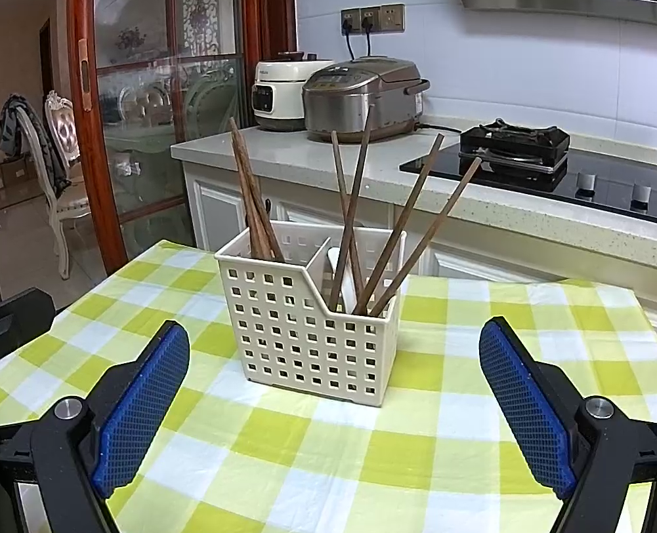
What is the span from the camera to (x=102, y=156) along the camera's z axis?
108.7 cm

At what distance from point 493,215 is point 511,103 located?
63.6cm

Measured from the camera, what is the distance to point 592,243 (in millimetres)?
487

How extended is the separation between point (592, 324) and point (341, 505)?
374 mm

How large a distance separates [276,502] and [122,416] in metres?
0.253

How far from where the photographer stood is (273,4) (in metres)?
1.337

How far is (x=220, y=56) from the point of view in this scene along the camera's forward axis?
1357 millimetres

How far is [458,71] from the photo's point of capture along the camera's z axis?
3.495 feet

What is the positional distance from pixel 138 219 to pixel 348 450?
1.236 m

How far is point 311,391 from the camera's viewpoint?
380 millimetres

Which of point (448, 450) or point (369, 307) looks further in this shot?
point (369, 307)

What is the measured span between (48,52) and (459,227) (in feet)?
17.720

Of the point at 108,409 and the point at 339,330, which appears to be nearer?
the point at 108,409

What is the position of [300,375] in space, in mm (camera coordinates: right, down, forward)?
(-27, 104, 378)

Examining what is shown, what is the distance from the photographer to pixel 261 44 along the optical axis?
1.402 meters

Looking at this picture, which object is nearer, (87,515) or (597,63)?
(87,515)

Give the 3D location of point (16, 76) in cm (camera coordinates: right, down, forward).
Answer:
(-390.4, -219.0, 347.2)

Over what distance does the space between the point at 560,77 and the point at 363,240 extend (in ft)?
3.002

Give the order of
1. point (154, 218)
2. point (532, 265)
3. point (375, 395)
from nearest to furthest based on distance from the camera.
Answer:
point (375, 395), point (532, 265), point (154, 218)

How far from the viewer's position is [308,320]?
1.106 ft

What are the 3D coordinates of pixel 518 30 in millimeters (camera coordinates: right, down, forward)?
(532, -640, 892)

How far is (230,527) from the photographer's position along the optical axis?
0.838 ft

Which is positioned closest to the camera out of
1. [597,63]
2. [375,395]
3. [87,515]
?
[87,515]
